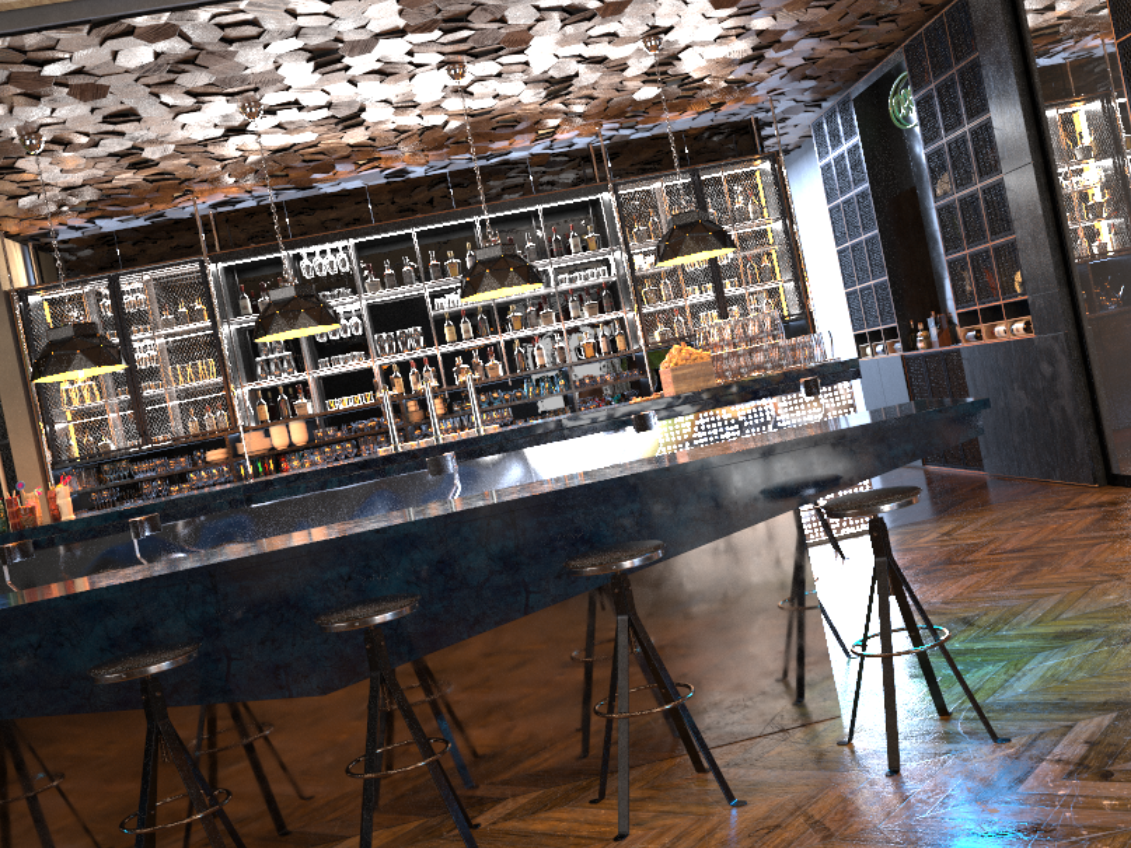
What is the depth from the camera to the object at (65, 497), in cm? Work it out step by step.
Opposite edges: (61, 480), (68, 520)
Actual span parallel to the image plane ≈ 25.6 cm
Apparent span = √((68 - 61)² + (520 - 480)²) = 41 px
Focal length ≈ 1240 px
Depth = focal length · actual span / apparent span = 1240 · 25.6 / 41 = 774.2 cm
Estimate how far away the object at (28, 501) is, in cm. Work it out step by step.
Opposite edges: (22, 481), (27, 528)
Actual span parallel to the image plane ≈ 30.1 cm
Apparent span = √((27 - 22)² + (528 - 481)²) = 47 px
Depth = focal length · actual span / apparent span = 1240 · 30.1 / 47 = 794.1 cm
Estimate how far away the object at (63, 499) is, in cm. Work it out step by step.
Opposite edges: (61, 477), (67, 520)
Actual span parallel to the image plane ≈ 27.3 cm
Apparent span = √((67 - 61)² + (520 - 477)²) = 43 px
Depth = focal length · actual span / apparent span = 1240 · 27.3 / 43 = 787.3 cm
